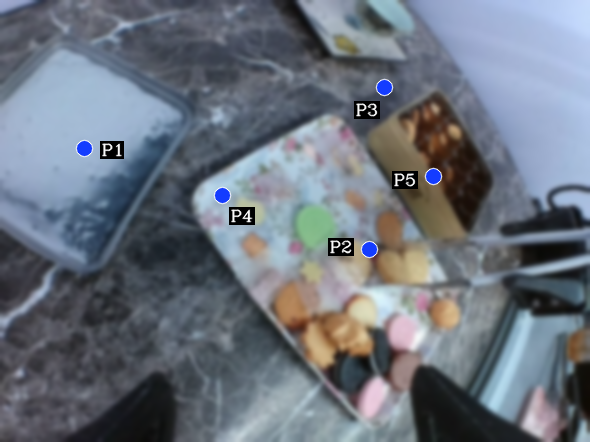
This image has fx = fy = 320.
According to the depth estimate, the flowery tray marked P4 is two hundred seventy-three millimetres from the camera.
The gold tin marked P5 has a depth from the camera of three hundred forty millimetres.
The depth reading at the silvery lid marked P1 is two hundred twenty-five millimetres.
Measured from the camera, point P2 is three hundred thirty-five millimetres away.
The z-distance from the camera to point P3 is four hundred fifty-four millimetres.
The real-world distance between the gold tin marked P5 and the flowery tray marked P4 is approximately two hundred thirty-nine millimetres.
